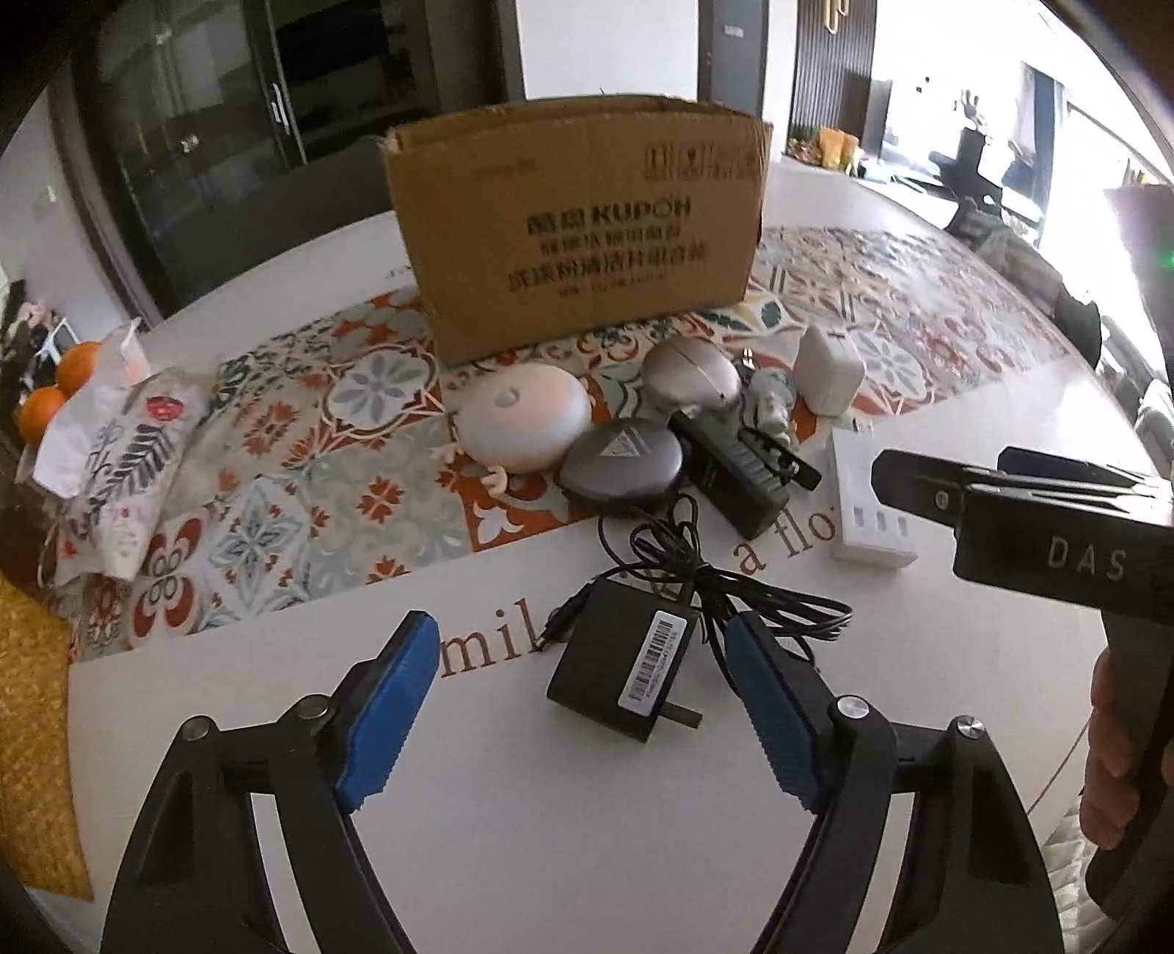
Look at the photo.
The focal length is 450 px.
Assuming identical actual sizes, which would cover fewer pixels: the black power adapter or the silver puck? the silver puck
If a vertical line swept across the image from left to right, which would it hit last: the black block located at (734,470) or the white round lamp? the black block
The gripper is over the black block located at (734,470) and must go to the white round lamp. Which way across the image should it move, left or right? left
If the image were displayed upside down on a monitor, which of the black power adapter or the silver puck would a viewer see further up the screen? the black power adapter
